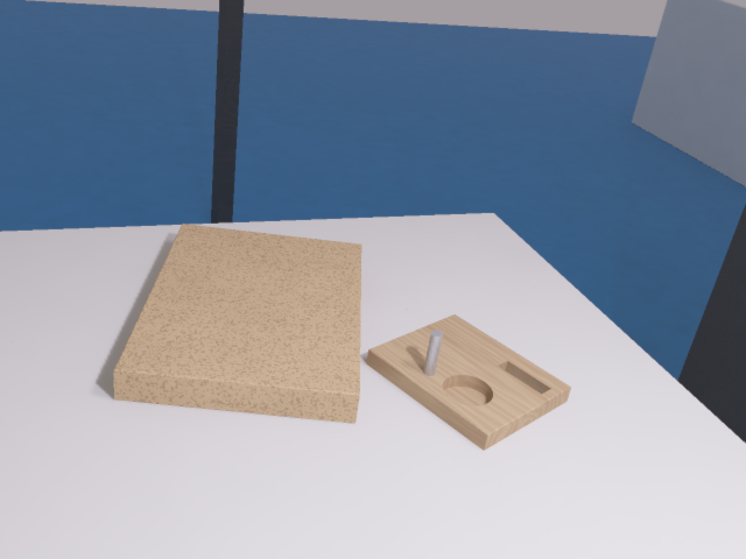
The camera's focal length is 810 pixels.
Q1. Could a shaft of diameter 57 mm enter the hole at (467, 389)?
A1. Nope.

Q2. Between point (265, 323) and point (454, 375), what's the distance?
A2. 131 mm.

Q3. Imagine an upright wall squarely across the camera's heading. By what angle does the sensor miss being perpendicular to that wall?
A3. 61°.

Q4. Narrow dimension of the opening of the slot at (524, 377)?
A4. 11 mm.

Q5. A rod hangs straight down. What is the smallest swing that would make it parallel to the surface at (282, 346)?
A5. 90°.

